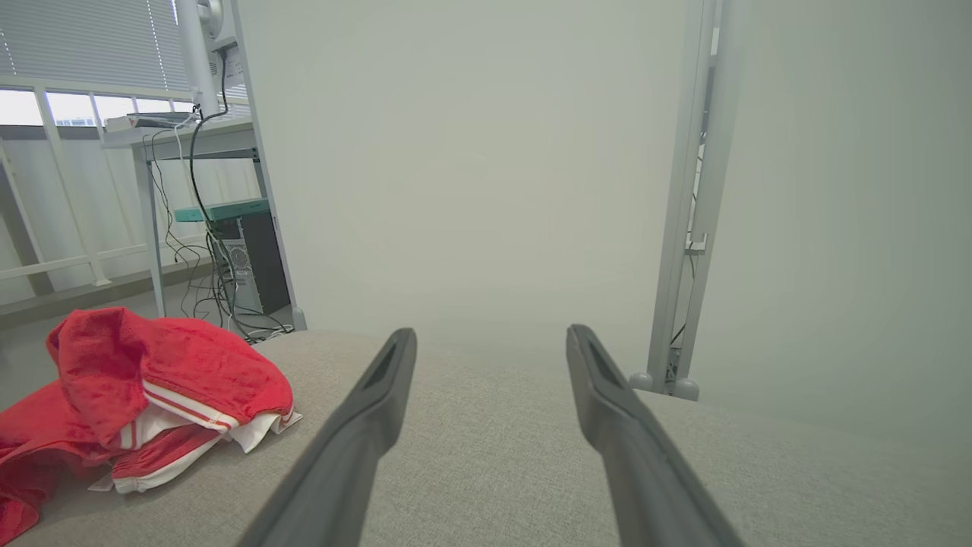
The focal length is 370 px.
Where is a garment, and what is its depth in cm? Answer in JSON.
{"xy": [152, 379], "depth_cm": 29.0}
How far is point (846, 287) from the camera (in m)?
0.51
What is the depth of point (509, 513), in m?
0.26
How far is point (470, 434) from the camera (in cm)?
33.5
